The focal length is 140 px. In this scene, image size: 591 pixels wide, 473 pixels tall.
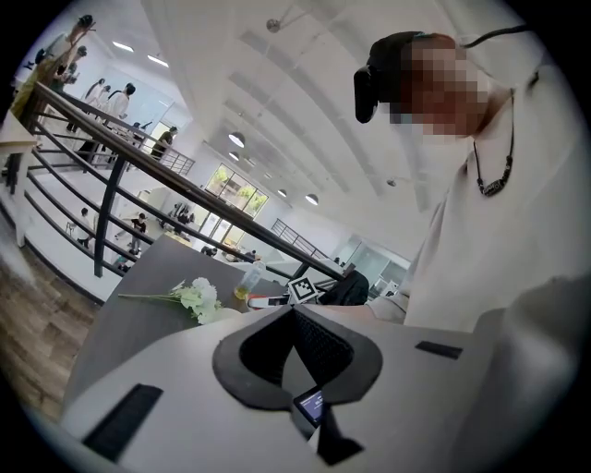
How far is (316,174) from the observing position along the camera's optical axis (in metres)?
5.344

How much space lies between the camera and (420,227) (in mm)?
2903

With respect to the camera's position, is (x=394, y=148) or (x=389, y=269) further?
(x=389, y=269)

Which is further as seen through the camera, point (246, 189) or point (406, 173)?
point (246, 189)

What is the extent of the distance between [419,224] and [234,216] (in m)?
4.327

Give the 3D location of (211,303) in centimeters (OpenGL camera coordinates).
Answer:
(-23.7, -19.9, -35.2)

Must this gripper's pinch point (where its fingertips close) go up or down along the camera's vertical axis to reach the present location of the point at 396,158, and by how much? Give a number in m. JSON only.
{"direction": "up", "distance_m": 1.767}

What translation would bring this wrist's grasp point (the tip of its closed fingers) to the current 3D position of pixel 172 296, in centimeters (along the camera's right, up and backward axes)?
(-35.0, -11.9, -19.7)

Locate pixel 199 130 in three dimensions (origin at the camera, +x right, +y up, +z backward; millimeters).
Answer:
(-3596, 4062, -4027)

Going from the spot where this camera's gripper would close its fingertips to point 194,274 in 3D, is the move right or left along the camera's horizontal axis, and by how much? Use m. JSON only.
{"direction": "left", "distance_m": 0.402}

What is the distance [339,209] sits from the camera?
538.9 centimetres

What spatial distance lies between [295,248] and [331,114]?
3280 millimetres

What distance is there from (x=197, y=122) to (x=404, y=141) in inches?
238.20

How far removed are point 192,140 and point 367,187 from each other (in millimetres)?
6726

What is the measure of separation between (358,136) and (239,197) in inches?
232.74

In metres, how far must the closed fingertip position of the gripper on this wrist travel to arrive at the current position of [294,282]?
0.272

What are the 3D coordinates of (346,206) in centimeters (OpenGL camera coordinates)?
(212.1, 114.2, -516.8)

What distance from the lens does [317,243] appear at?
18.167ft

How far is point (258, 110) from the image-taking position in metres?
3.356

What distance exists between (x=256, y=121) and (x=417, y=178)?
16.573 feet

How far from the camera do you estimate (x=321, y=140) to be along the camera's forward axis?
3579 mm

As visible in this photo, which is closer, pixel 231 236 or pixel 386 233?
pixel 386 233

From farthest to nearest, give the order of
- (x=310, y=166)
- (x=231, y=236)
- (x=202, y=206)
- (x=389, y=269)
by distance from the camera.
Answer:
1. (x=231, y=236)
2. (x=310, y=166)
3. (x=389, y=269)
4. (x=202, y=206)

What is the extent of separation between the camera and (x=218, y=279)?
56.5 centimetres

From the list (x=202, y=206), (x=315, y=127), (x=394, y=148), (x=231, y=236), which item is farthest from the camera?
(x=231, y=236)

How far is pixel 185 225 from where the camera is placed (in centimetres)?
66.9

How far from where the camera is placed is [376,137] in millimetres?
2362
